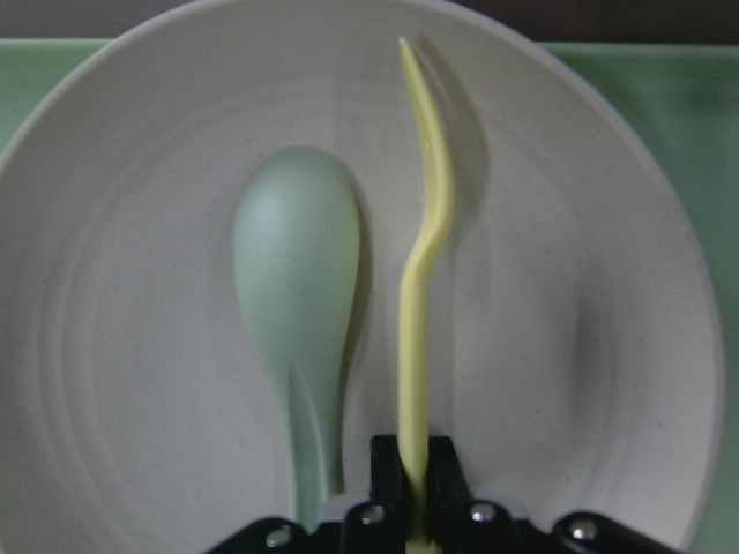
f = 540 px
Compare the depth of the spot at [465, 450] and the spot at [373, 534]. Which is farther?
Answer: The farther one is the spot at [465, 450].
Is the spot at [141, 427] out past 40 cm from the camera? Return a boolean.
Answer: False
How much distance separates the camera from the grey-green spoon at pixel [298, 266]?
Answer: About 14.2 cm.
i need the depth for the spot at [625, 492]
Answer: 13.9 cm from the camera.
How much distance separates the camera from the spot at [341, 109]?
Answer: Estimated at 14.8 cm.
